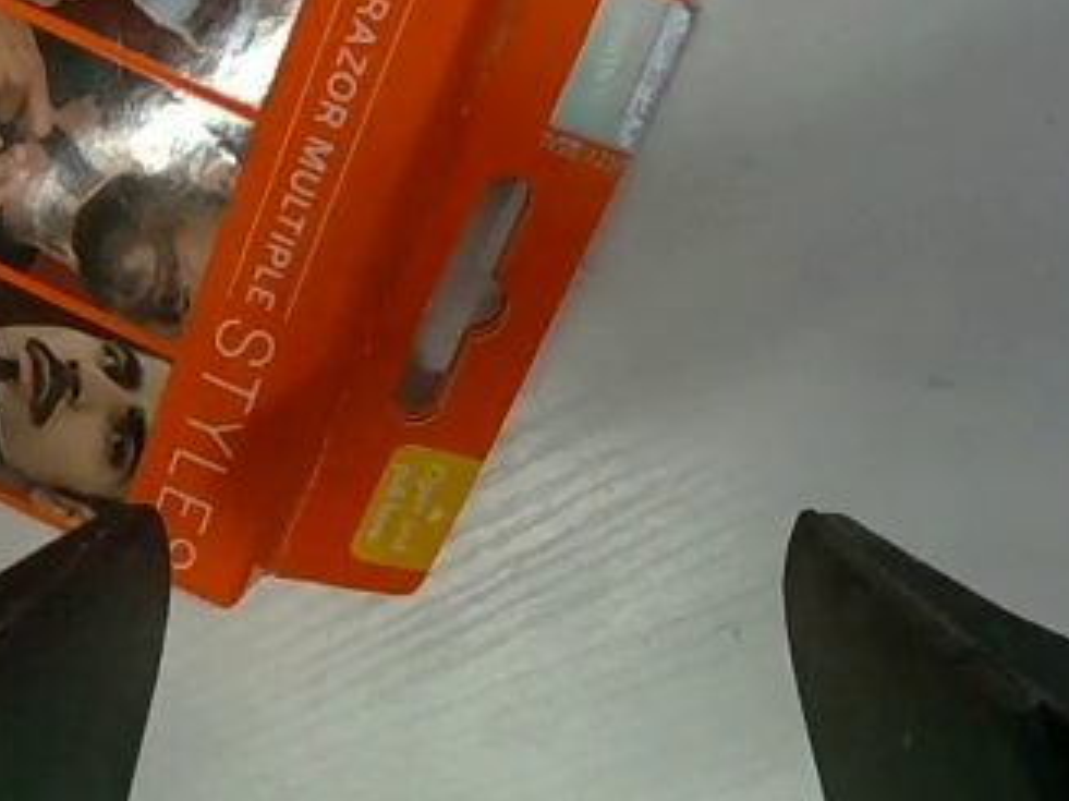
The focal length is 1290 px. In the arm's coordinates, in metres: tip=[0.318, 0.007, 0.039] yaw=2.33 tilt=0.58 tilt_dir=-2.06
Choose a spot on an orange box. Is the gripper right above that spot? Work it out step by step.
Orange box: pixel (102, 129)
Where the gripper would land: (502, 418)
Gap right in the picture ≈ -0.045 m
Gap up in the picture ≈ 0.041 m
Picture right, in the arm's axes = (cos(yaw), sin(yaw)) = (cos(2.33), sin(2.33)) = (-0.688, 0.725)
Picture up, in the arm's axes = (-sin(yaw), cos(yaw)) = (-0.725, -0.688)
Move = gap right × picture right + gap up × picture up = -0.045 × (-0.688, 0.725) + 0.041 × (-0.725, -0.688) = (0.001, -0.061) m
New position = tip + move = (0.318, 0.007) + (0.001, -0.061) = (0.319, -0.054) m
Length of the move = √(0.001² + (-0.061)²) = 0.061 m
Lined up (within 0.02 m)? 0.061 ≥ 0.02, so no
